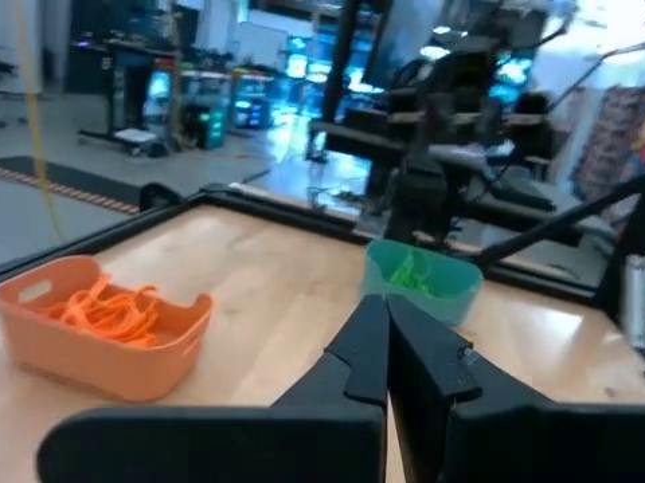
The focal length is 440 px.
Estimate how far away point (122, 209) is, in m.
2.727
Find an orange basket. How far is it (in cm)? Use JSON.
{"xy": [137, 373], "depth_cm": 31.6}
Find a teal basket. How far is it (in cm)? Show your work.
Location: (411, 273)
Opposite edges: (365, 260), (474, 300)
Span in pixels = sqrt((474 - 365)**2 + (300 - 260)**2) = 116 px
True span ~ 14.5 cm
Distance = focal length * true span / span in pixels = 440 * 14.5 / 116 = 55.0 cm
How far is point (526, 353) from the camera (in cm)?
54.0
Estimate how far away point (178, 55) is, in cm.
418.2
